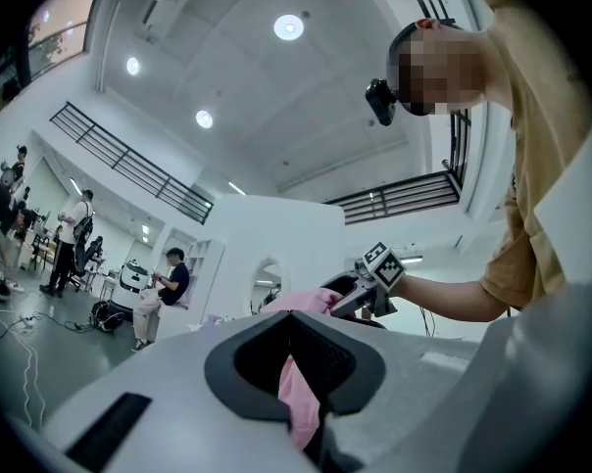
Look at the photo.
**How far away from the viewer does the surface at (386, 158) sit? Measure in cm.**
Roughly 477.9 centimeters from the viewpoint.

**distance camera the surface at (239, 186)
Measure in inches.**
Looks like 240.3 inches.

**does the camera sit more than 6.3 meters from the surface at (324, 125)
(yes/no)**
no

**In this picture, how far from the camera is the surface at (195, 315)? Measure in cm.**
It's 186.3 centimeters away.

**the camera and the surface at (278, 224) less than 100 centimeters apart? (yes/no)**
no

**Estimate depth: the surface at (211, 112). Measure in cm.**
378.3 centimeters or so.

